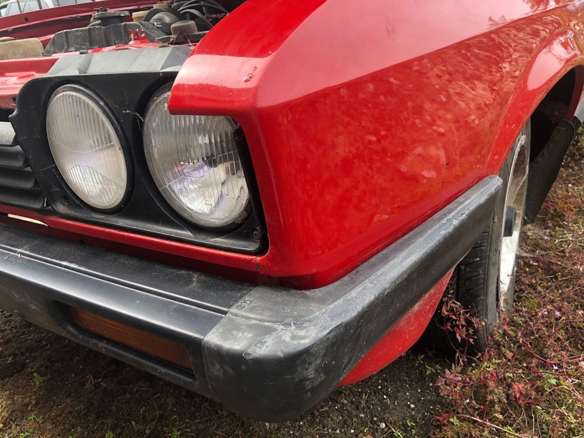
Along whichever side is longest, how long is the fluid reservoir cap at x=109, y=17? Report lengths in meters.
=> 0.071
Tell me the width of the black headlight surround in the real world. Report lengths in meters.
=> 0.337
Can you tell me whether the car tire or the black headlight surround is closer to the camera?
=> black headlight surround
what depth is the black rubber trim strip at x=333, y=316 at
Report lengths in meters.
=> 0.662
